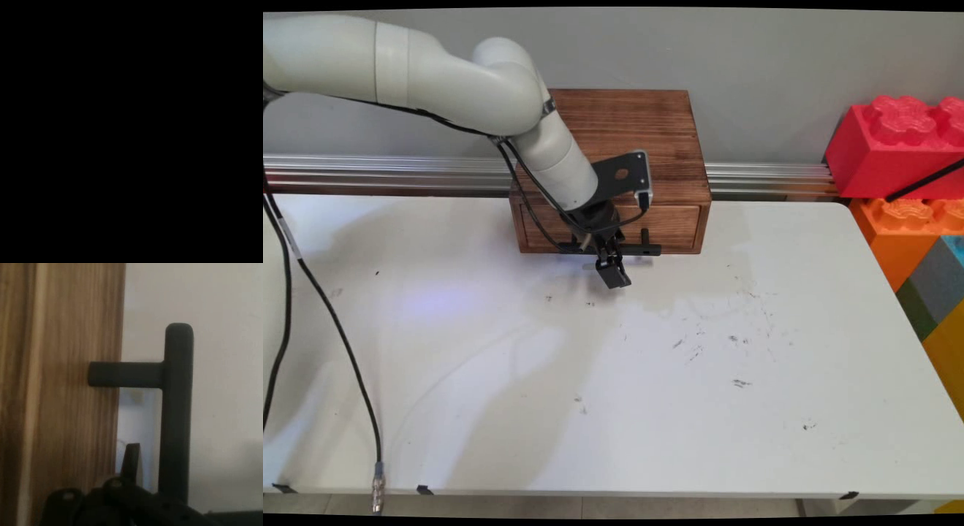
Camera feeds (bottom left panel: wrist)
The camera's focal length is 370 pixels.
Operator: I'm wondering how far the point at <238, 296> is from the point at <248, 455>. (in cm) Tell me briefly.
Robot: About 10 centimetres apart.
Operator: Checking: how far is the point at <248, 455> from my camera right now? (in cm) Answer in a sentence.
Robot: It's about 22 centimetres away.
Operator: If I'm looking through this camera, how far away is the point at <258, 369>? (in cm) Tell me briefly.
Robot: 22 centimetres, roughly.
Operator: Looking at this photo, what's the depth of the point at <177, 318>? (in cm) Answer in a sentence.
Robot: The depth is 23 centimetres.
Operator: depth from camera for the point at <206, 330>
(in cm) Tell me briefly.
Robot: About 23 centimetres.
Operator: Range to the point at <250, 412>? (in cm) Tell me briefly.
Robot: Roughly 22 centimetres from the viewpoint.
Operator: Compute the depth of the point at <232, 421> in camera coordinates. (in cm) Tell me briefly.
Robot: Looks like 22 centimetres.
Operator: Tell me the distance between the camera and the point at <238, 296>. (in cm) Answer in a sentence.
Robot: I'd say 23 centimetres.
